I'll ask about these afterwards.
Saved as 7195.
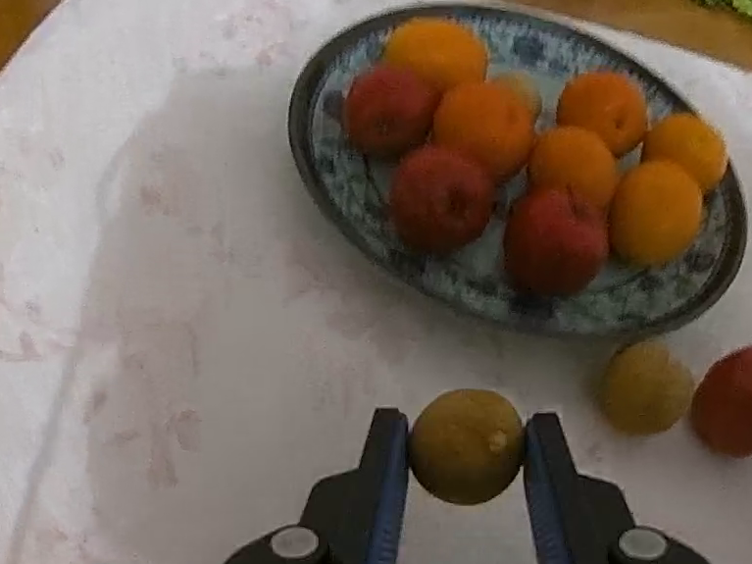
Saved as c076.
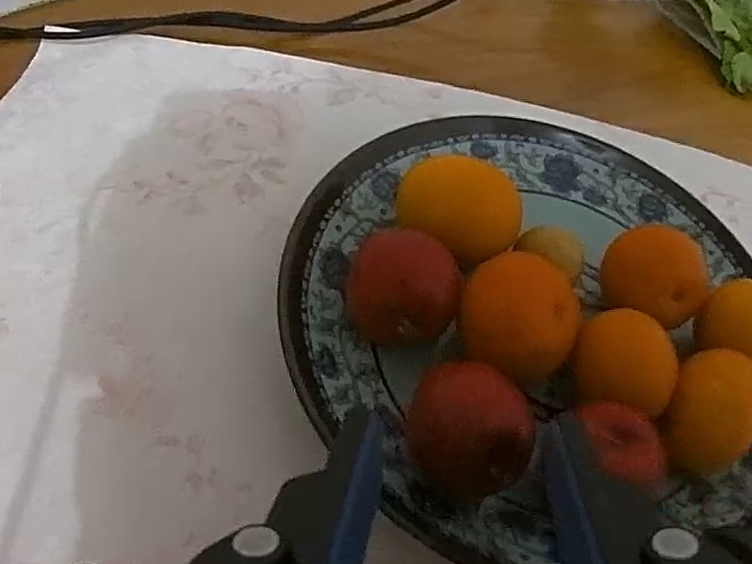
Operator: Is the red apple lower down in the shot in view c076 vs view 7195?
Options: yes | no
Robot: yes
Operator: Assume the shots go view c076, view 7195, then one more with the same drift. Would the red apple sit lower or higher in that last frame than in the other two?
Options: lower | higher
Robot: higher
